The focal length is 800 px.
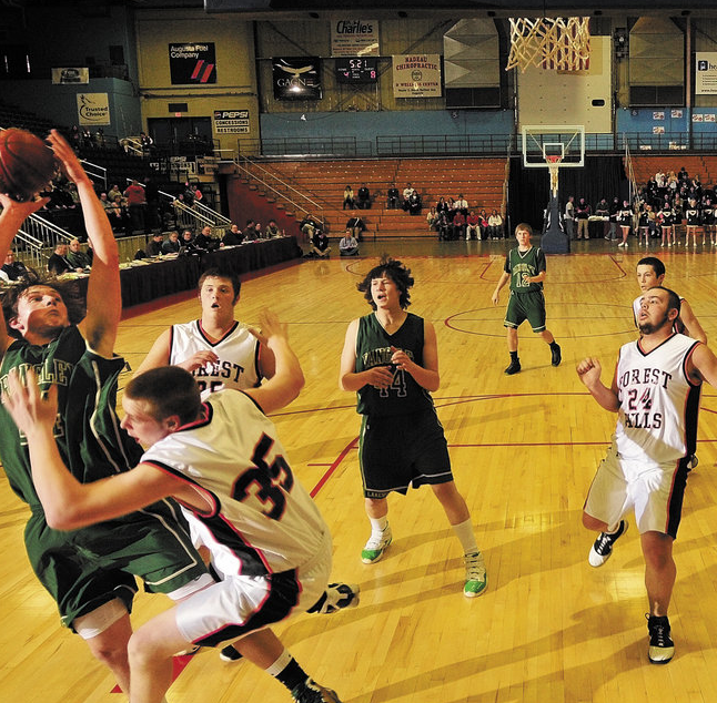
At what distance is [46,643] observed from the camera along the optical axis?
12.3 ft

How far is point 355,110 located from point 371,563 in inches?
1197

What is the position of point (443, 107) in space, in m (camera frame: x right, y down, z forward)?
(3.45, -9.96, 32.54)

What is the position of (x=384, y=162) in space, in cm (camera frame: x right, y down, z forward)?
(101, -733, 3094)

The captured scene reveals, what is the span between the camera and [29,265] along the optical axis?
14115 mm

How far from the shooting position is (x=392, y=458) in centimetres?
406

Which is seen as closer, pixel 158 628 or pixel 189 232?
pixel 158 628

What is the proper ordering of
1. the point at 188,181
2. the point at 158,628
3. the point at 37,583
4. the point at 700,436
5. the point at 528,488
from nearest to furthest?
1. the point at 158,628
2. the point at 37,583
3. the point at 528,488
4. the point at 700,436
5. the point at 188,181

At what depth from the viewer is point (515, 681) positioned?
3274 millimetres

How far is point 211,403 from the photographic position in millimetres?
2526

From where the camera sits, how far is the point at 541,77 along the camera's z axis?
31.7 metres

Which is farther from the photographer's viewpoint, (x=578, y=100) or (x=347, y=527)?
(x=578, y=100)

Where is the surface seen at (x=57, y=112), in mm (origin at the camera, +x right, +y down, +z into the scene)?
(-11622, -9225, 30406)

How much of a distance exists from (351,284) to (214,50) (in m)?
19.4

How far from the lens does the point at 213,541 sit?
2529 millimetres

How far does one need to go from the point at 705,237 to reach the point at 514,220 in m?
7.55

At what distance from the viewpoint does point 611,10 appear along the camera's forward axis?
441cm

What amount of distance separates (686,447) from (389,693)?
1599 millimetres

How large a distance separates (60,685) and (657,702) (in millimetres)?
2414

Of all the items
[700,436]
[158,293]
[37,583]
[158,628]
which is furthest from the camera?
[158,293]

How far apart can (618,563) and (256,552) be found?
250cm

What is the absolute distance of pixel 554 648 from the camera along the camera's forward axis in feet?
11.5

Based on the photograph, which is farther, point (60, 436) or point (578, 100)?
point (578, 100)
